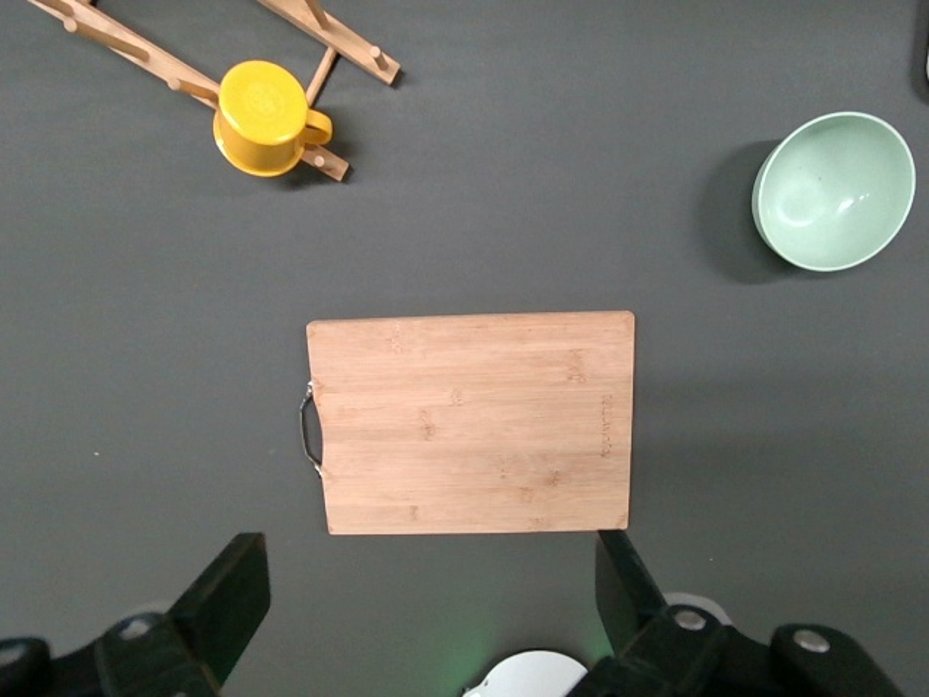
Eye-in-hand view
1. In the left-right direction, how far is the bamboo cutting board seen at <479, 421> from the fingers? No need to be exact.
Right: 2 centimetres.
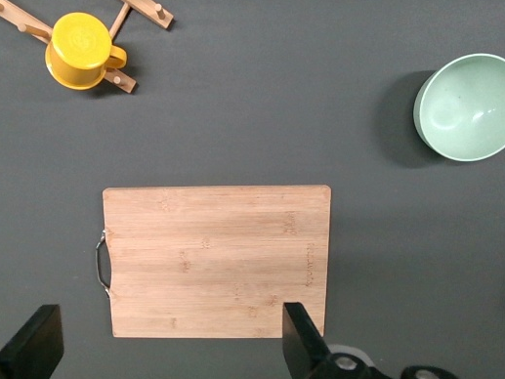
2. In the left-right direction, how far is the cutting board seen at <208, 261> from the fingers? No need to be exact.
Right: 3 centimetres.
